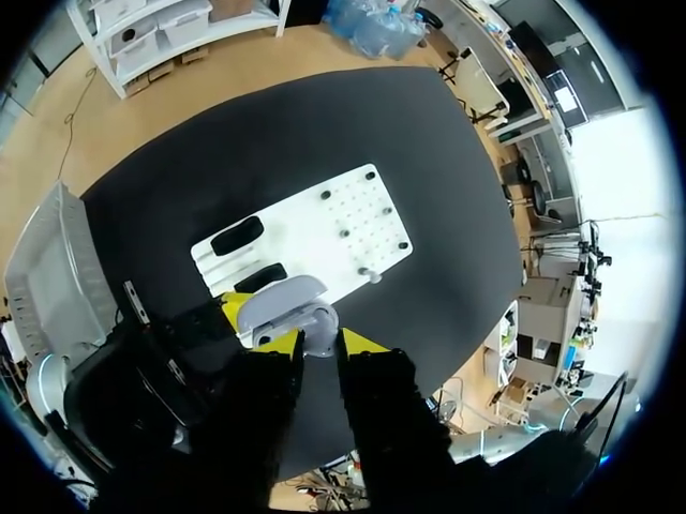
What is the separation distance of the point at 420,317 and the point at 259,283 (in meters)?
0.279

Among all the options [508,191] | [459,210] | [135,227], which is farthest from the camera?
[508,191]

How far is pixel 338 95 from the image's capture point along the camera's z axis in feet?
1.079

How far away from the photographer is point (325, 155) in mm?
320

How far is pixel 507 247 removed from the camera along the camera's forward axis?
46.1 cm

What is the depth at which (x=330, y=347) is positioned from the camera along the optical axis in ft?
0.358

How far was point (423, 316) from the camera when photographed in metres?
0.370

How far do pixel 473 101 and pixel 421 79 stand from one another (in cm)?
103.8

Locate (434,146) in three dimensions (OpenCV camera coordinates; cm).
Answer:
(21.3, -20.9, 38.8)

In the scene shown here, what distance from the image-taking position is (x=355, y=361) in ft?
0.274

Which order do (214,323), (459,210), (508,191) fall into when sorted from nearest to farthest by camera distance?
(214,323), (459,210), (508,191)

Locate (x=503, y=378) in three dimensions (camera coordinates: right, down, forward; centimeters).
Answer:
(141.2, 104.7, 119.7)

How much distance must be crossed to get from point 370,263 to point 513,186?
235.1 cm

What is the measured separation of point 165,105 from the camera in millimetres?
830

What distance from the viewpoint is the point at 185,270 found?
0.851ft

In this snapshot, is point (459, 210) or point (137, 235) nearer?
point (137, 235)

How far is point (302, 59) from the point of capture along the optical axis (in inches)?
41.74

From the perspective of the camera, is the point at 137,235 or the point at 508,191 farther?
the point at 508,191

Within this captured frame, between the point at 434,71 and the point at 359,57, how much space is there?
1188 mm

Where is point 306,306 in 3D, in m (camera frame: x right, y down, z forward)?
(-0.011, 0.028, 0.110)

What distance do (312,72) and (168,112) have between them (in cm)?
88.4

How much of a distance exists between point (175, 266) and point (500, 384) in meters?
2.138

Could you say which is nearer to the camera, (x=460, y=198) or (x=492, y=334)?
(x=460, y=198)
